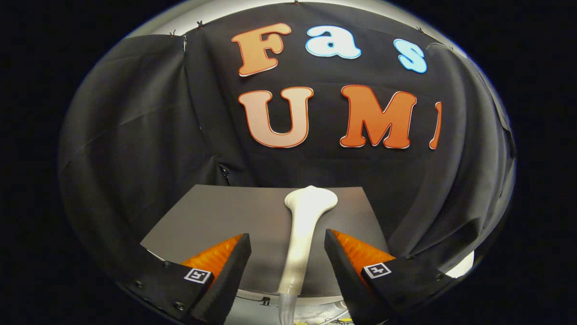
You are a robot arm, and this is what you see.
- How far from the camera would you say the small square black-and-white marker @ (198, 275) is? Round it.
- 6 centimeters
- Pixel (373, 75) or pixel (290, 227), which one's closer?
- pixel (290, 227)
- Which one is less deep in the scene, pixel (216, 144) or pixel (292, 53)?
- pixel (292, 53)
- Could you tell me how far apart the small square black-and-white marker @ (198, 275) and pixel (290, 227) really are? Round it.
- 23 centimeters
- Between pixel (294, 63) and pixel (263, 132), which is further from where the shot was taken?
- pixel (263, 132)
